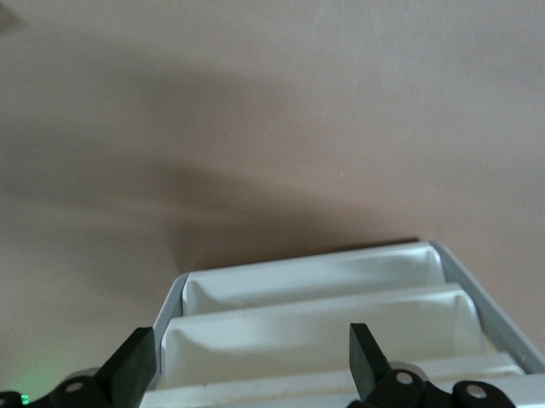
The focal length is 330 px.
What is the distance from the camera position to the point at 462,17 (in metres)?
0.253

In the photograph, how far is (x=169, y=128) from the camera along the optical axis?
0.952 feet

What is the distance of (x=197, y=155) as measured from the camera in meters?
0.301

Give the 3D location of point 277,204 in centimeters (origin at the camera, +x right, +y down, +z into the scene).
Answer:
(0.2, -0.3, 32.4)

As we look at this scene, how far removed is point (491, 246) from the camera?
1.137 feet

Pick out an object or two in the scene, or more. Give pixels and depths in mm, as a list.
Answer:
- stacked tray fronts [315,327]: 281 mm

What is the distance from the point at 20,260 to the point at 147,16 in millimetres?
287

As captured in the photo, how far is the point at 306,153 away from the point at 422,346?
19.8 cm

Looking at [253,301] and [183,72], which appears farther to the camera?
[253,301]

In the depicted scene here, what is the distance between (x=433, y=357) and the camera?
288 mm

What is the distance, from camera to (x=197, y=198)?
1.051 feet

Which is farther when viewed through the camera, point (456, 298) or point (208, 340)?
point (208, 340)

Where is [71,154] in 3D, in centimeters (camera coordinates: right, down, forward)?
(-18.7, -4.9, 30.0)

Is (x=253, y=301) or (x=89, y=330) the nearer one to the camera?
(x=253, y=301)

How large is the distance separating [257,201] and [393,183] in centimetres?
13.2

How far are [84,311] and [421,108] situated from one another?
0.420m

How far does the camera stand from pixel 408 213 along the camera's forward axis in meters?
0.329

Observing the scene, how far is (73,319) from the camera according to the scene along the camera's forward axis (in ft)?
1.276
